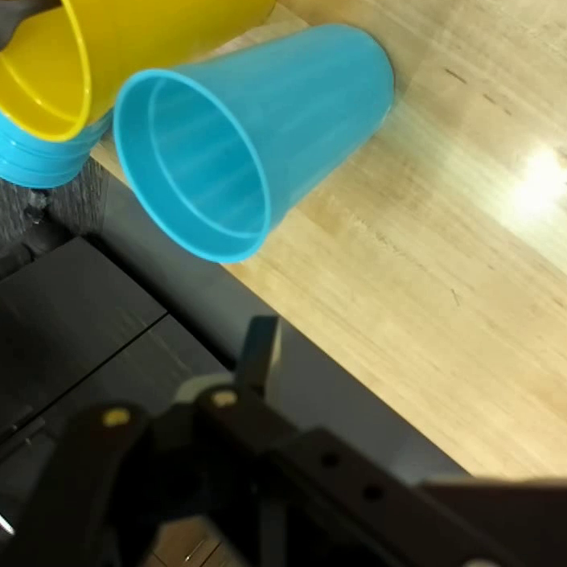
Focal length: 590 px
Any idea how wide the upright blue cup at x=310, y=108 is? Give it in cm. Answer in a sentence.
From the image, the width of the upright blue cup at x=310, y=108 is estimated at 6.4 centimeters.
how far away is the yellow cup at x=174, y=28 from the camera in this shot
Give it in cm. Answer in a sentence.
The z-distance from the camera to the yellow cup at x=174, y=28 is 23.6 centimeters.
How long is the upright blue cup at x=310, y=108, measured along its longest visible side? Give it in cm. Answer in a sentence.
The object referred to as the upright blue cup at x=310, y=108 is roughly 12.1 centimeters long.
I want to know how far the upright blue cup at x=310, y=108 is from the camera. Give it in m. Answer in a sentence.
The depth of the upright blue cup at x=310, y=108 is 0.218 meters.
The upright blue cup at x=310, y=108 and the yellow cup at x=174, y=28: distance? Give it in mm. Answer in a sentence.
Measured in 3D, the distance from the upright blue cup at x=310, y=108 to the yellow cup at x=174, y=28 is 68 millimeters.
